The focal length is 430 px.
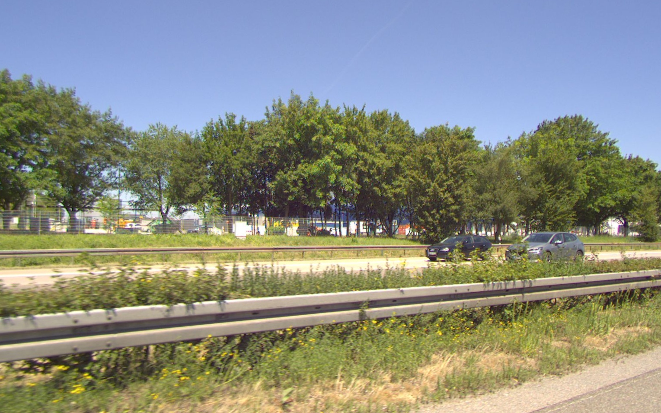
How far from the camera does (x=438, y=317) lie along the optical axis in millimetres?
5034

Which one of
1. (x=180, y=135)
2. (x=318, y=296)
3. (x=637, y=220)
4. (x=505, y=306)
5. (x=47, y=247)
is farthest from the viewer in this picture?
(x=637, y=220)

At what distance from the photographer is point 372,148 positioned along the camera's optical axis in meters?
42.9

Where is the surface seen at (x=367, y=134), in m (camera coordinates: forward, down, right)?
(43.87, -7.01, 3.69)

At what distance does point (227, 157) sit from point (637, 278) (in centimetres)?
3900

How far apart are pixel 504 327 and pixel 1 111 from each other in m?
46.0

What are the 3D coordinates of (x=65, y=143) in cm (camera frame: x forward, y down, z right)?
(4163, -607, -2660)

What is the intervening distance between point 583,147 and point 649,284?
6815 cm

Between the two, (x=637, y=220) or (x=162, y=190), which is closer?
(x=162, y=190)

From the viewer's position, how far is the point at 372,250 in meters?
31.0

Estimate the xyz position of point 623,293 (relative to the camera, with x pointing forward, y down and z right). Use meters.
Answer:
(7.70, 1.47, 5.13)

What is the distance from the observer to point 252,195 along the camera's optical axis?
4771 cm

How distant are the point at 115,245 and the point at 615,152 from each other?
7695cm

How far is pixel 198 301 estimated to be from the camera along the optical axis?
3.47 meters

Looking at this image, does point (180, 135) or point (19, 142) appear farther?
point (180, 135)

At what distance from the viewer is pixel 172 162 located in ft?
141

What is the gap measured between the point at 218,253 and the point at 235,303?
2192 centimetres

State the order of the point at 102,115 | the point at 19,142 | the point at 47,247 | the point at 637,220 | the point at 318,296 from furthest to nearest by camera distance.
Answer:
1. the point at 637,220
2. the point at 102,115
3. the point at 19,142
4. the point at 47,247
5. the point at 318,296

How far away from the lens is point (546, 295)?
6309 mm

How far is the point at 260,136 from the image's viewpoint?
138 feet

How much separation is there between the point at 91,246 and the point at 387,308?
18.4 m

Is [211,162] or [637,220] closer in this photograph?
[211,162]

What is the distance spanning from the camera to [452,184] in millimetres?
35512
